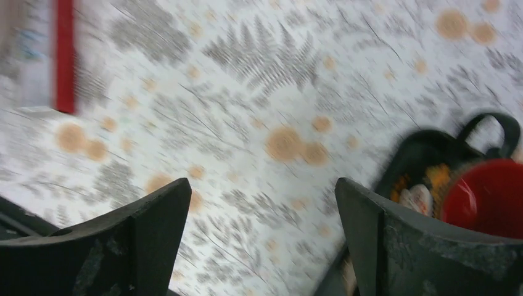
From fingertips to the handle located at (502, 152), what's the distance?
0.226 metres
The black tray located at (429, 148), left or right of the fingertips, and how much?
0.209 metres right
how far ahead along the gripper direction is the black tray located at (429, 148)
0.135 metres
